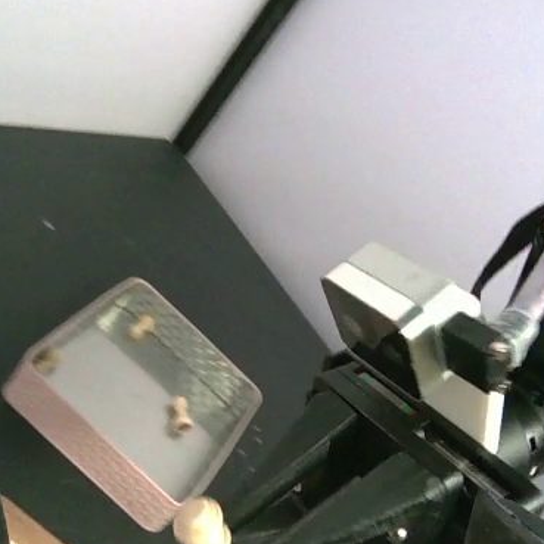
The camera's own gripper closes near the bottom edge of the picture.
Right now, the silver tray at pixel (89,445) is 14.5 inches from the gripper tips.
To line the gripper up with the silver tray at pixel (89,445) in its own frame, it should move 4.6 inches to the left and 7.9 inches down.
